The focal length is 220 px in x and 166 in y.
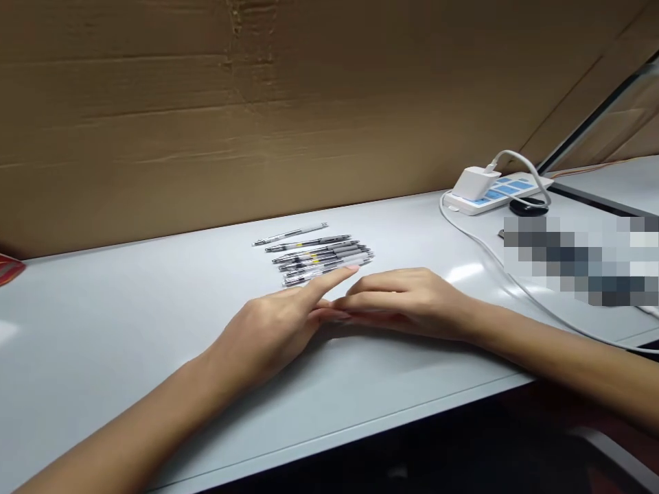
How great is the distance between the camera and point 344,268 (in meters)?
0.188

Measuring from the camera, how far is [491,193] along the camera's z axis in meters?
0.430

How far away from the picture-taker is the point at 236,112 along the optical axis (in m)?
0.278

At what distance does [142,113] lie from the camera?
0.243 m

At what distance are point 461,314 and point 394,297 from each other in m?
0.059

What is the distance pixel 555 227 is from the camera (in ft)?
1.249

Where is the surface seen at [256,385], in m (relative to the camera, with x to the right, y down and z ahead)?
(-0.057, 0.144, 0.164)

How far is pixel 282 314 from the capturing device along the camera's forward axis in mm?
160

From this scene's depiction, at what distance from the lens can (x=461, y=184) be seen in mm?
417

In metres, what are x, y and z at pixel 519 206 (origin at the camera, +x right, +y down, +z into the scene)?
(0.334, -0.095, 0.419)

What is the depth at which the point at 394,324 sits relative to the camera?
0.206 m

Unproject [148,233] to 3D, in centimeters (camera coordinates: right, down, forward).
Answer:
(-32.0, -3.3, 35.4)

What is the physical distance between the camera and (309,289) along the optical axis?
0.550 ft
